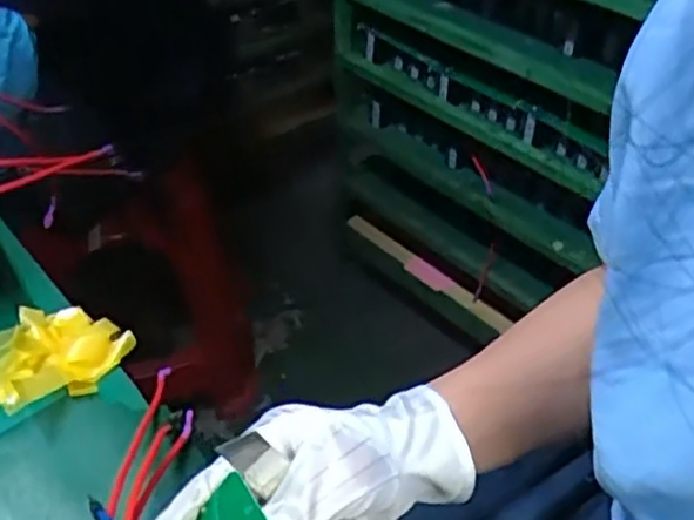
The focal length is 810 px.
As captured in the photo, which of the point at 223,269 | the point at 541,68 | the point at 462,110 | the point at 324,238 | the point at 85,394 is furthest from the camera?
the point at 324,238

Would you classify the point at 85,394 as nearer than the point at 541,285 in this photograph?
Yes

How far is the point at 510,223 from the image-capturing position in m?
1.189

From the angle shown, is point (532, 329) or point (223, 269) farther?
point (223, 269)

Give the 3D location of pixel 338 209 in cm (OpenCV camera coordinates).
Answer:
(-1.6, -9.6, 153.7)

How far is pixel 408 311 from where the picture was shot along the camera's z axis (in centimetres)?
137.9

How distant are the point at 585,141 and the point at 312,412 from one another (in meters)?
0.797

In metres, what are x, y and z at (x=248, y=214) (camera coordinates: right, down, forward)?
(-0.171, -0.079, 1.392)

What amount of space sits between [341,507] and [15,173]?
32.9 cm

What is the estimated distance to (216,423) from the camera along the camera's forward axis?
4.244 feet

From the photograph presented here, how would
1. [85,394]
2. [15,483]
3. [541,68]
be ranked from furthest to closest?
[541,68] → [85,394] → [15,483]

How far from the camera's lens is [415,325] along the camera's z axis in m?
1.376

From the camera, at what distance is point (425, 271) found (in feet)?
4.497

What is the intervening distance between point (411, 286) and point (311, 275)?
0.228 metres

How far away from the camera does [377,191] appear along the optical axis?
4.282 feet

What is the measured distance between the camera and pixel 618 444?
1.177ft

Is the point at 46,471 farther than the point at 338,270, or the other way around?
the point at 338,270

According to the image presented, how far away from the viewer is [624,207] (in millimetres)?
340

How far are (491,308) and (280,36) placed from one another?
0.785 m

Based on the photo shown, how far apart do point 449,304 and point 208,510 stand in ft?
3.495

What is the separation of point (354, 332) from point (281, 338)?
0.459 ft

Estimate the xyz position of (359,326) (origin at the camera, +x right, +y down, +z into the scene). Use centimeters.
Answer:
(2.2, 11.5, 139.6)

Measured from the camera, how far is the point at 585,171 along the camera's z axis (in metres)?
1.070
